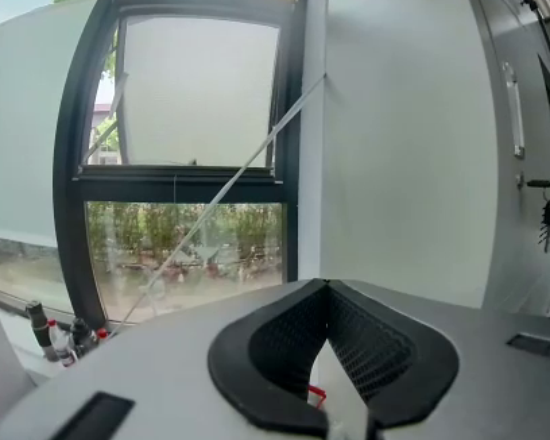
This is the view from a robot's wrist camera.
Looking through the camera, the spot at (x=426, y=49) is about 5 inches away.
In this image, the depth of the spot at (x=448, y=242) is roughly 6 inches.
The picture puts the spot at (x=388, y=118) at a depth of 9 inches.
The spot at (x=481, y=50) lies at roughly 3 inches from the camera.
